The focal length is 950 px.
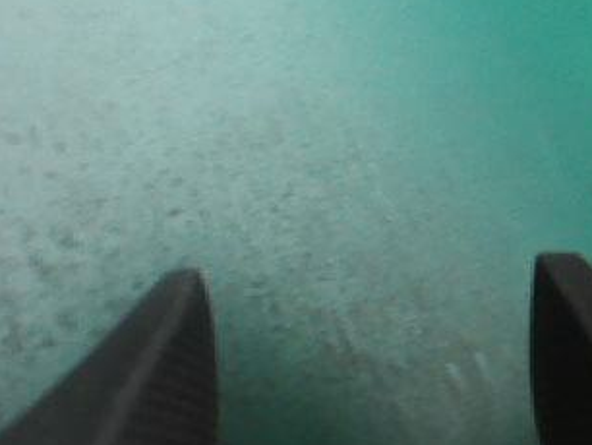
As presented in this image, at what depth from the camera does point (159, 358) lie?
0.323ft

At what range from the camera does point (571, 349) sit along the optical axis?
0.329 feet

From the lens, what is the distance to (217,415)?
121 mm

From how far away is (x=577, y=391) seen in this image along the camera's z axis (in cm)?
10.0

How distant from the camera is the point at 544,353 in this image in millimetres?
112

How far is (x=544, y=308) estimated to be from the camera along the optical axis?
0.11m

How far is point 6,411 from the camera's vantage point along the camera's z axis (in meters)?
0.11
